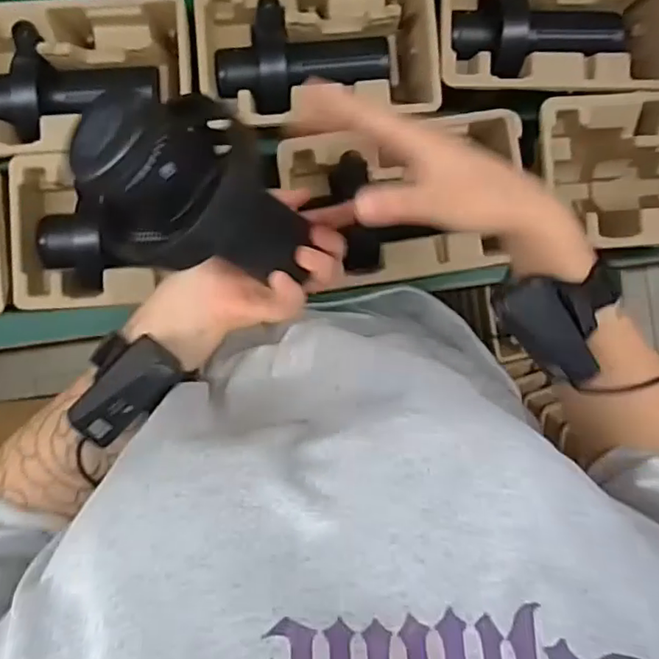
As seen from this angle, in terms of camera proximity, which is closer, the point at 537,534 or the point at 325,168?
the point at 537,534

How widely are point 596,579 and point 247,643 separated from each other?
0.123 m

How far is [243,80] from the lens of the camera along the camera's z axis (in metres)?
0.529

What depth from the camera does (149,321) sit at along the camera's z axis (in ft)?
1.269

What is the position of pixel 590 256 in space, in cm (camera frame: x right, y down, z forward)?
(15.8, -4.8, 35.9)

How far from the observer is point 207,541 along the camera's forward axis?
9.25 inches

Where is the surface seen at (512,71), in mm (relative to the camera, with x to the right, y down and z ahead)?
(177, -255, 540)

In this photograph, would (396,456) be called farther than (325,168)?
No

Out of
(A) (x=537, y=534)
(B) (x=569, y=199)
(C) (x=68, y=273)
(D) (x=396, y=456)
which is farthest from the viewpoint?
(B) (x=569, y=199)

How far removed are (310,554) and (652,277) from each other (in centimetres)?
142.5

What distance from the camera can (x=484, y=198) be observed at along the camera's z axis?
0.331 meters

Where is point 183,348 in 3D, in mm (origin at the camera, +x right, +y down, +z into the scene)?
(-101, 9, 395)

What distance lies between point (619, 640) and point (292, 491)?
124 mm

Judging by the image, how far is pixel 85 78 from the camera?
0.523 metres

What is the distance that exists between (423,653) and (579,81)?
1.684ft

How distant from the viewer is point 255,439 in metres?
0.295

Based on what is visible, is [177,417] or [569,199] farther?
[569,199]

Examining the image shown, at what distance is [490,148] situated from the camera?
21.79 inches

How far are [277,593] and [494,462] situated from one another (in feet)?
0.339

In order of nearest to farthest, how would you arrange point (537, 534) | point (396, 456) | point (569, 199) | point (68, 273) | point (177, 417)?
point (537, 534) → point (396, 456) → point (177, 417) → point (68, 273) → point (569, 199)

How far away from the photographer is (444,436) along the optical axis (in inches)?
10.47

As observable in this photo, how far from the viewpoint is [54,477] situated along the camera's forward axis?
1.236ft

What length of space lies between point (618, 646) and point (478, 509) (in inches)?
2.20
